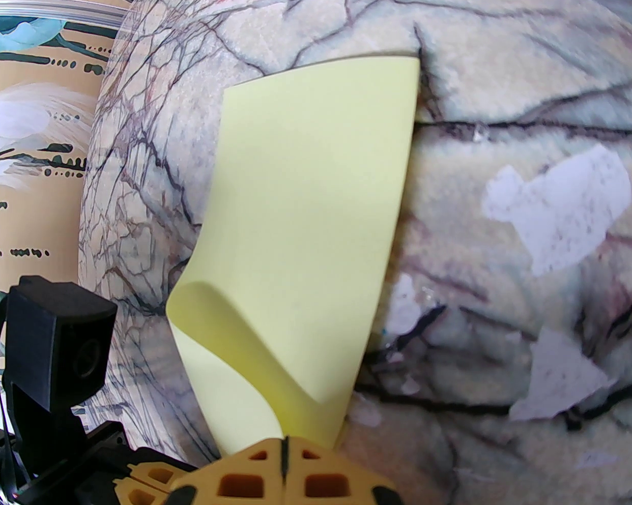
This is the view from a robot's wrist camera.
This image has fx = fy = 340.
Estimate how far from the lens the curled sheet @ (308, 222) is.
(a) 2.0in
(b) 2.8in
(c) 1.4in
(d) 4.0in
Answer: d
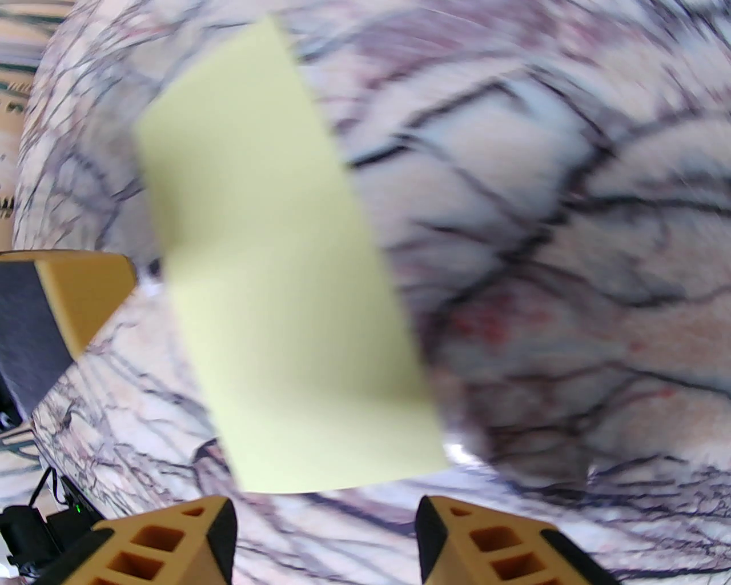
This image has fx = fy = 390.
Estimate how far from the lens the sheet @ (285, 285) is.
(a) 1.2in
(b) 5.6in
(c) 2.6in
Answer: b
